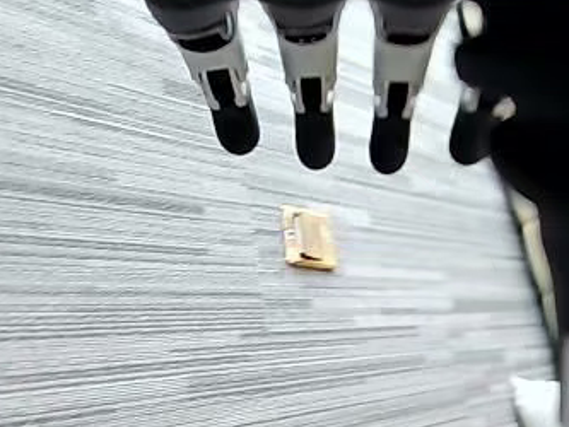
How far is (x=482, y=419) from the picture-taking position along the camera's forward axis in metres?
1.026

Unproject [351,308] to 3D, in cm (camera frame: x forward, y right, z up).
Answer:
(91.5, 11.5, -16.5)

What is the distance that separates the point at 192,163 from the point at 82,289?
9.45 inches

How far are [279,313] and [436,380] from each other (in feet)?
1.226

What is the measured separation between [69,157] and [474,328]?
83.1 centimetres

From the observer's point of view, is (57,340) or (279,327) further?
(279,327)

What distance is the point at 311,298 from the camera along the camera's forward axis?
0.876 meters

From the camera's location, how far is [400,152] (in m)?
0.182

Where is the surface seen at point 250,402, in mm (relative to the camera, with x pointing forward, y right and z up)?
(756, -46, -265)

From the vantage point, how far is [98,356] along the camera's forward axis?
67.2cm

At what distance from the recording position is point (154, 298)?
732 millimetres

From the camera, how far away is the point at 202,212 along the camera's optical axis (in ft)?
2.664

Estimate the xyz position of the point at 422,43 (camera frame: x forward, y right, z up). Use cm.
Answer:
(12.1, 3.2, 3.9)

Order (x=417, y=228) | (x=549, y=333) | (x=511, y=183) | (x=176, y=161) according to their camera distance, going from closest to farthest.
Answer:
1. (x=511, y=183)
2. (x=176, y=161)
3. (x=417, y=228)
4. (x=549, y=333)

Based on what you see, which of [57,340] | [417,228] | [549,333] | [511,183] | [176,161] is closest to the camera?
[511,183]

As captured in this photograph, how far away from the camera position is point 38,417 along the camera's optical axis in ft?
2.027

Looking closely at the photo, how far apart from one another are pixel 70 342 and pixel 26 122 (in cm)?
26.6

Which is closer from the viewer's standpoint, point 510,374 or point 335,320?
point 335,320

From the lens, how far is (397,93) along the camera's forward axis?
0.502 feet

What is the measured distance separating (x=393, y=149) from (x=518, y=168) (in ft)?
0.394

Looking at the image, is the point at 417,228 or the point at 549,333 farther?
the point at 549,333

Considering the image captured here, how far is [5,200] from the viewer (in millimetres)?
675

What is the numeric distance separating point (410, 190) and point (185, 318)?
1.910 feet
